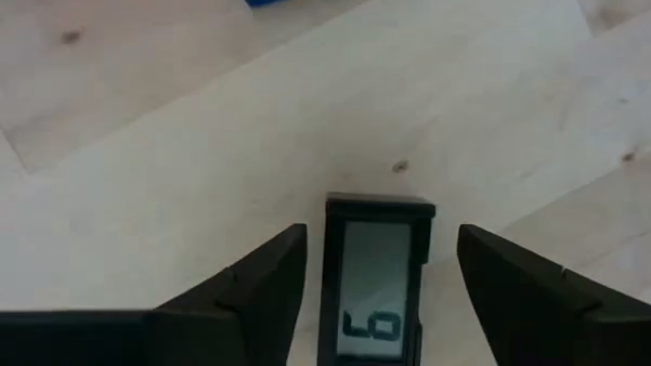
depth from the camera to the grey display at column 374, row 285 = 0.105 m.
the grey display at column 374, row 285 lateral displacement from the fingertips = Left: 0.003 m.
